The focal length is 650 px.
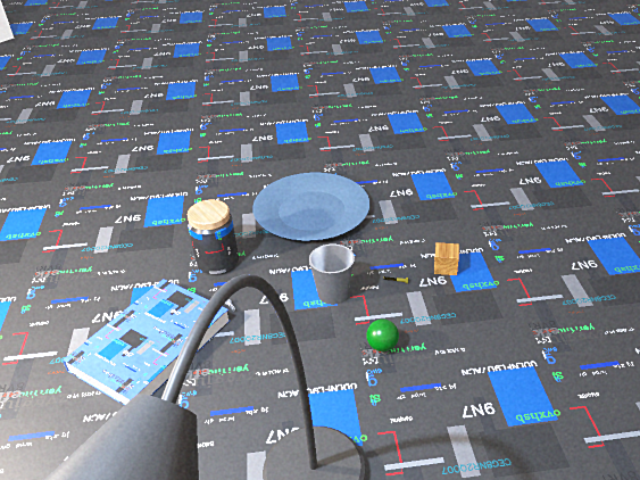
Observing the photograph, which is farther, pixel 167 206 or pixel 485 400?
pixel 167 206

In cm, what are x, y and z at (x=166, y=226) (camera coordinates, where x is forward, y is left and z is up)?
(122.2, 28.4, 2.3)

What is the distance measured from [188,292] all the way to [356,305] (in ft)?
0.877

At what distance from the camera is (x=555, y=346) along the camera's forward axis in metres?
0.945

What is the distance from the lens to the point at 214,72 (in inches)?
69.06

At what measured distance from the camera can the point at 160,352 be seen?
0.944 metres

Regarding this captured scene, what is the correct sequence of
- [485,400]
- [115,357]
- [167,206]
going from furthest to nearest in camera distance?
[167,206] → [115,357] → [485,400]

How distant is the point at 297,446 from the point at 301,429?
0.084 ft

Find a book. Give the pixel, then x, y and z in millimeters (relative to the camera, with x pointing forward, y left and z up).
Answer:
(142,342), at (960, 258, -151)

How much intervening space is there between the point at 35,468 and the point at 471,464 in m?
0.548

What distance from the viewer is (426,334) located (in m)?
0.976

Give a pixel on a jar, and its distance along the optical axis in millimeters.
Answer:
(213, 237), 1054 millimeters

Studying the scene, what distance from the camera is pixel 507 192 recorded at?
1259mm

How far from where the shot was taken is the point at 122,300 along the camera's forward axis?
107.0 cm

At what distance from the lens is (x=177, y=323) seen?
987 mm

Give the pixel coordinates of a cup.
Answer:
(332, 282)

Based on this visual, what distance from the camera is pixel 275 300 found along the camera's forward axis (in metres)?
0.552

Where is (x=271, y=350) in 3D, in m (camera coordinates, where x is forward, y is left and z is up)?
(0.968, 0.072, -0.165)

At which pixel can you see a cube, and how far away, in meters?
(446, 258), 1.058 meters

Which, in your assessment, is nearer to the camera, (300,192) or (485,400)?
(485,400)

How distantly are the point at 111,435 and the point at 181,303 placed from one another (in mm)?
653
